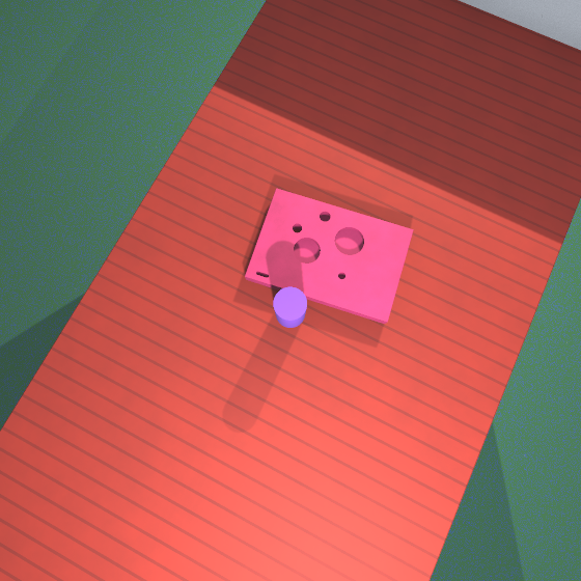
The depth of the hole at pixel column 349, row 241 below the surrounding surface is 0.010 meters.
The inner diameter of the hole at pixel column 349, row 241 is 0.043 meters.
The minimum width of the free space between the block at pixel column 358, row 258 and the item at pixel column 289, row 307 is 0.006 meters.
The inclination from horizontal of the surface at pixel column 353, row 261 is 0 deg.
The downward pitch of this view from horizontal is 78 deg.
